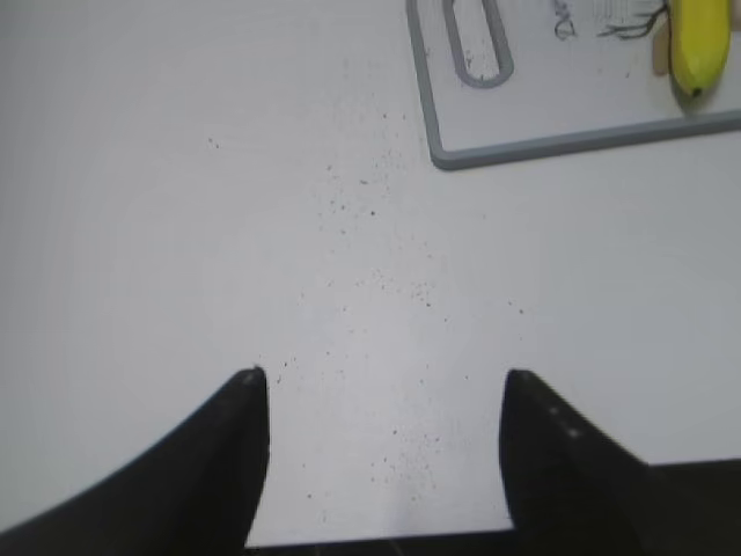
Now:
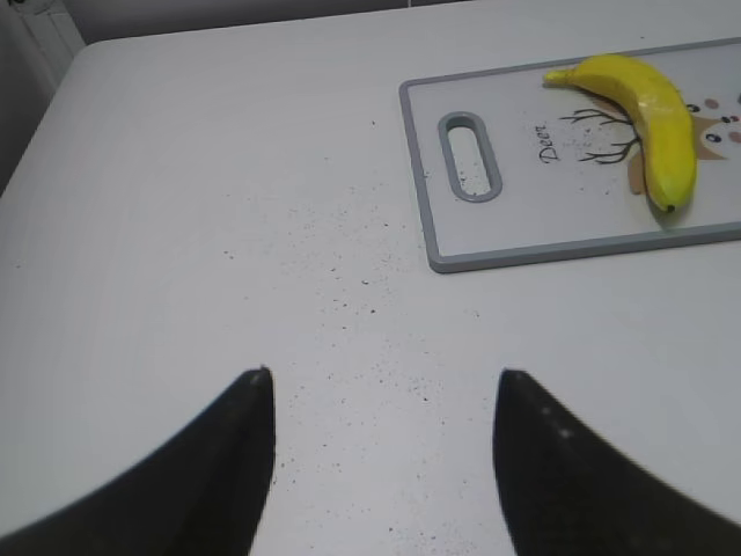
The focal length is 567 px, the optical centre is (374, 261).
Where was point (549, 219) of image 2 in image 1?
[563, 106]
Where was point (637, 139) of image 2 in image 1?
[664, 8]
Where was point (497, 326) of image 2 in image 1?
[503, 226]
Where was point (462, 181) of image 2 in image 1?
[468, 62]
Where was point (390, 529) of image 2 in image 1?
[395, 432]
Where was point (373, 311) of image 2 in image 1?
[373, 213]
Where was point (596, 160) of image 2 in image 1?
[618, 34]
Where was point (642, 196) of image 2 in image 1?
[665, 77]
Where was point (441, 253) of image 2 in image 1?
[444, 147]
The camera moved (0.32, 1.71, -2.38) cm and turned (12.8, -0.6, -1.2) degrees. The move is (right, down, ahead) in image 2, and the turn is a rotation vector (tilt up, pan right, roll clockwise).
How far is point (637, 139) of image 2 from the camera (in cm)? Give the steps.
Match in image 1: (664, 8)
Lens distortion: small
With the camera's turn undone = (664, 8) rotated by (-12.8, 0.6, 1.2) degrees = (655, 153)
Disparity in x = 655 - 637 = 18 px
Pixels from centre = 655 - 374 = 281 px
Depth = (focal length × move right - pixels from centre × move ahead) / disparity = (567 × 0.32 - 281 × (-2.38)) / 18 = (181.44 - (-668.78)) / 18 = 850.22 / 18 = 47.2 cm
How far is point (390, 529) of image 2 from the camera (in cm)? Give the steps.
Match in image 1: (395, 432)
Lens distortion: small
With the camera's turn undone = (395, 432) rotated by (-12.8, 0.6, 1.2) degrees = (398, 584)
Disparity in y = 584 - 529 = 55 px
Pixels from centre = 584 - 261 = 323 px
Depth = (focal length × move down - pixels from centre × move ahead) / disparity = (567 × 1.71 - 323 × (-2.38)) / 55 = (969.57 - (-768.74)) / 55 = 1738.31 / 55 = 31.6 cm
